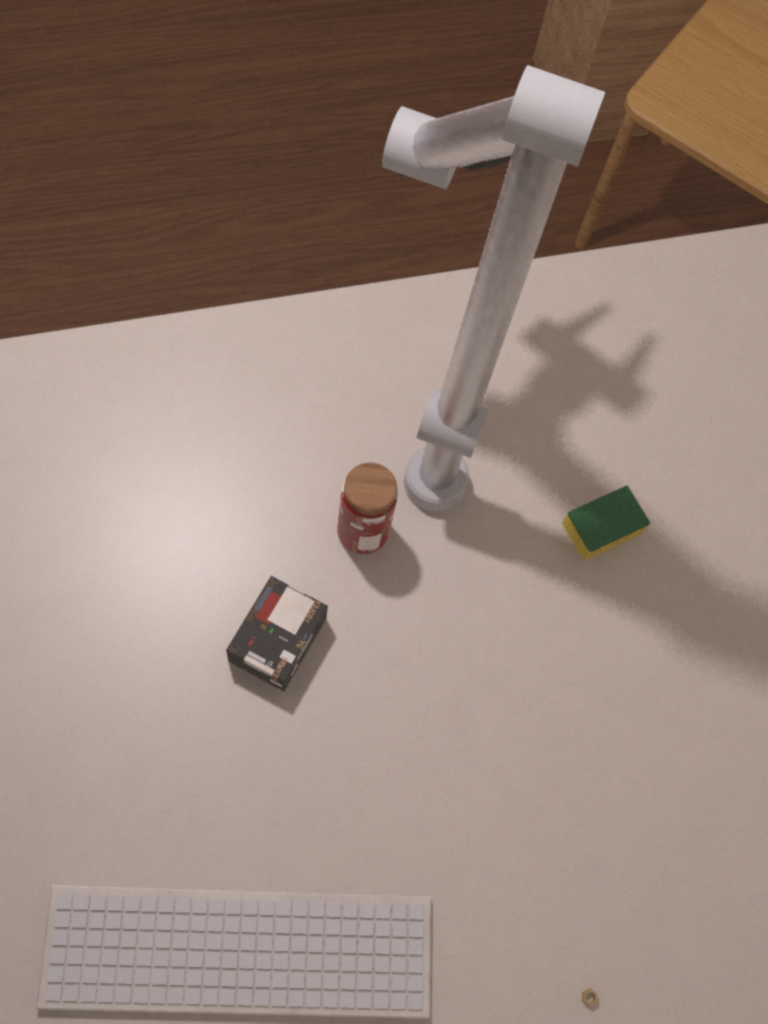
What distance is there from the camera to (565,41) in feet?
8.484

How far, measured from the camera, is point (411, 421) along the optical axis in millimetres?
1577

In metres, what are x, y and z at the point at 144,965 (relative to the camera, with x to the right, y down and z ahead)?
(-0.266, 0.505, 1.282)

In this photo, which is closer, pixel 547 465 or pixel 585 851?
pixel 585 851

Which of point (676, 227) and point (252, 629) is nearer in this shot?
point (252, 629)

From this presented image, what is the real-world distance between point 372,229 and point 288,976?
1740mm

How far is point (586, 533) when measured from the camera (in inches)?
58.81

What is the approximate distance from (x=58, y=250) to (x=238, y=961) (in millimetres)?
1708

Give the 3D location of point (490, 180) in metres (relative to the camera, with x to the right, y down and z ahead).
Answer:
(0.246, -0.767, 2.667)

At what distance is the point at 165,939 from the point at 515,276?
82.0 cm

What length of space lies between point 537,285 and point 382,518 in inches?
19.57

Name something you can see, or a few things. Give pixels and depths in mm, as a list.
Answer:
- keyboard [236,952]: 1298 mm
- sponge [605,522]: 1502 mm

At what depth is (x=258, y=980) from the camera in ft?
4.219

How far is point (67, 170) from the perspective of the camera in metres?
2.584

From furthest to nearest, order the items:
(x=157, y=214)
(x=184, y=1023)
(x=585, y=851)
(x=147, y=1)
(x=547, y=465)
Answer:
(x=147, y=1), (x=157, y=214), (x=547, y=465), (x=585, y=851), (x=184, y=1023)

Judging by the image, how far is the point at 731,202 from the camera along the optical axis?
8.855ft

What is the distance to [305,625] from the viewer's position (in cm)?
139.9

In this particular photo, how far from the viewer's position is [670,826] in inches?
55.20
